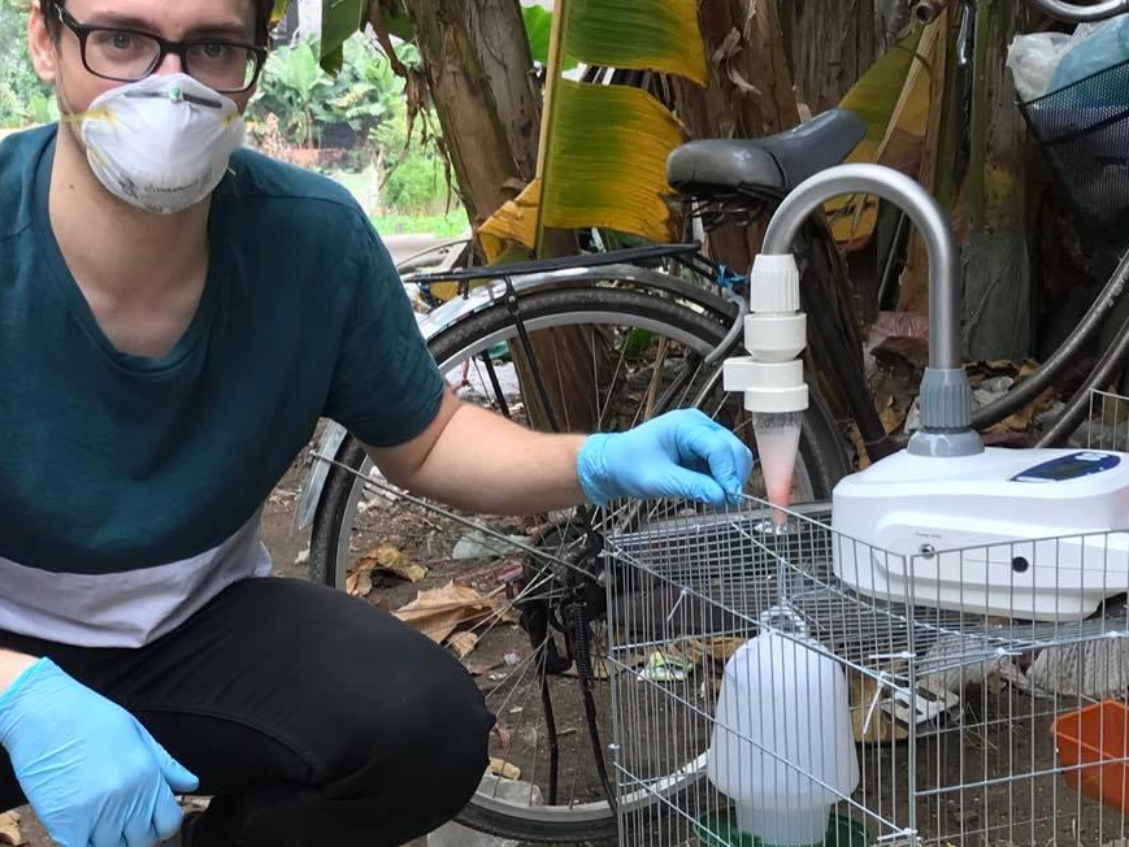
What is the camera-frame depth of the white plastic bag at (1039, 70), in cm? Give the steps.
Edge pixels: (1038, 31), (1037, 99)
True span across the line of sight ≈ 11.5 cm
Span in pixels = √((1038 - 1037)² + (99 - 31)²) = 68 px
Focal length ≈ 1850 px
Depth = focal length · true span / span in pixels = 1850 · 11.5 / 68 = 312.9 cm
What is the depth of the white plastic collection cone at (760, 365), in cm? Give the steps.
Edge pixels: (763, 252), (774, 509)
True span across the line of sight ≈ 28.3 cm
Span in pixels = √((774 - 763)² + (509 - 252)²) = 257 px
Depth = focal length · true span / span in pixels = 1850 · 28.3 / 257 = 203.7 cm
